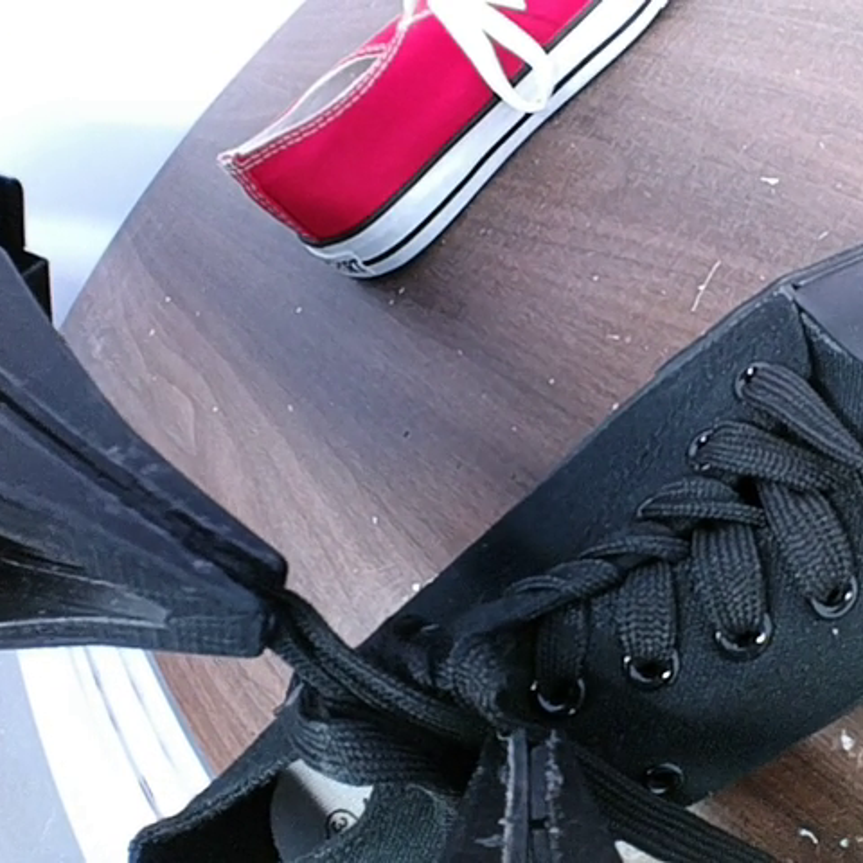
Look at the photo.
Operator: Taking image rows numbered from the bottom, is the row of the black shoe at (831, 477) minus the row of the red shoe at (373, 162) positive or negative?
Robot: Negative
Operator: With y pointing up, when moving the mouse from the red shoe at (373, 162) to the black shoe at (831, 477), is the vertical offset positive or negative?
Robot: Negative
Operator: Put a dot at the midpoint of the red shoe at (373, 162) and the black shoe at (831, 477): is the black shoe at (831, 477) to the dot's left or right?
Robot: Right
Operator: Looking at a see-through print of this image from the printed side, is the black shoe at (831, 477) to the left or right of the red shoe at (373, 162)?
Robot: Right
Operator: Sorting items by how far they are from the camera, closest first, does the red shoe at (373, 162) come after the black shoe at (831, 477)?
Robot: Yes
Operator: If the black shoe at (831, 477) were moved to exactly where the red shoe at (373, 162) is, would it look bigger in the photo?
Robot: No
